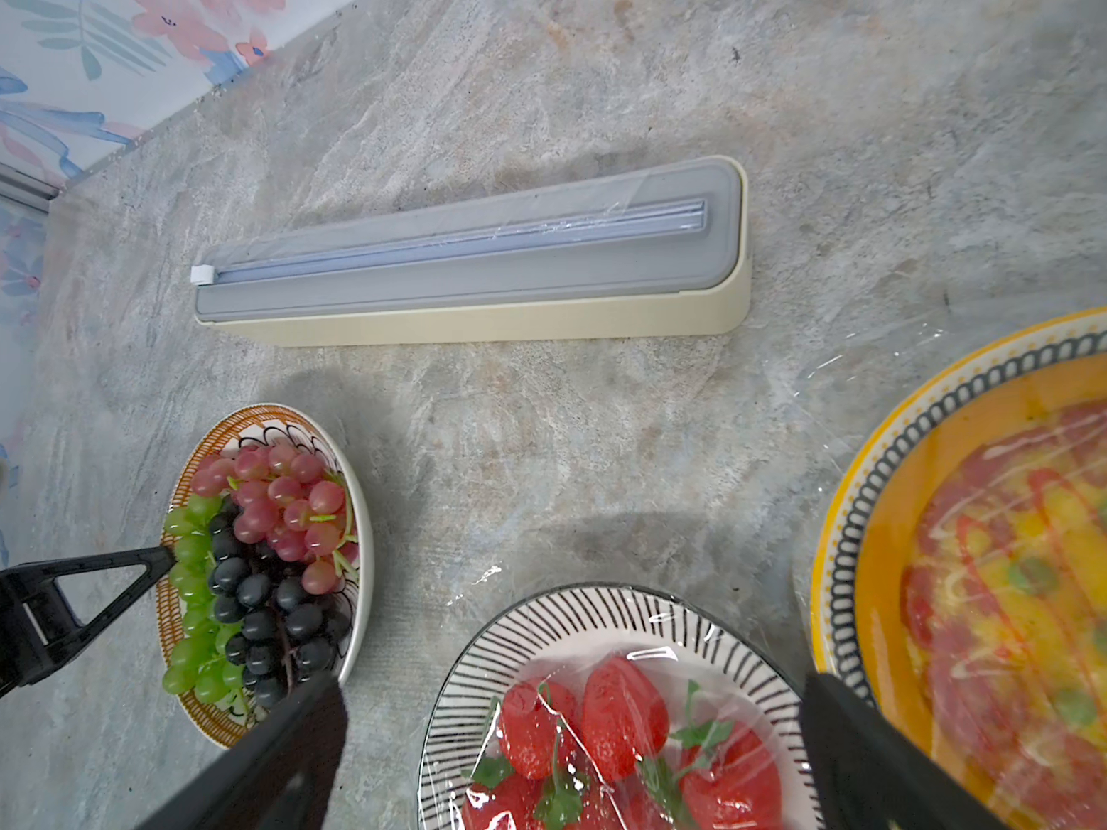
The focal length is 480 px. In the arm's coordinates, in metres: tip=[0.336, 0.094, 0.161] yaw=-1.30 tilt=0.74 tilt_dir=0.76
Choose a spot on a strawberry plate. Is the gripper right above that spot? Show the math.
Strawberry plate: pixel (613, 730)
Where the gripper would land: (693, 604)
Gap right in the picture ~ -0.037 m
Gap up in the picture ~ -0.050 m
Picture right, in the arm's axes = (cos(yaw), sin(yaw)) = (cos(-1.30), sin(-1.30)) = (0.267, -0.964)
Picture up, in the arm's axes = (-sin(yaw), cos(yaw)) = (0.964, 0.267)
Move = gap right * picture right + gap up * picture up = -0.037 * (0.267, -0.964) + (-0.050) * (0.964, 0.267) = (-0.058, 0.022) m
Goal = tip + move = (0.336, 0.094) + (-0.058, 0.022) = (0.278, 0.116) m
Length of the move = sqrt((-0.058)**2 + 0.022**2) = 0.062 m
Lined up (within 0.02 m)? 0.062 >= 0.02, so no
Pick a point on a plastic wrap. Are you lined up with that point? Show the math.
Plastic wrap: pixel (1054, 578)
Where the gripper would land: (693, 604)
Gap right in the picture ~ 0.123 m
Gap up in the picture ~ 0.015 m
Picture right, in the arm's axes = (cos(yaw), sin(yaw)) = (cos(-1.30), sin(-1.30)) = (0.267, -0.964)
Picture up, in the arm's axes = (-sin(yaw), cos(yaw)) = (0.964, 0.267)
Move = gap right * picture right + gap up * picture up = 0.123 * (0.267, -0.964) + 0.015 * (0.964, 0.267) = (0.047, -0.115) m
Goal = tip + move = (0.336, 0.094) + (0.047, -0.115) = (0.383, -0.021) m
Length of the move = sqrt(0.047**2 + (-0.115)**2) = 0.124 m
Lined up (within 0.02 m)? 0.124 >= 0.02, so no
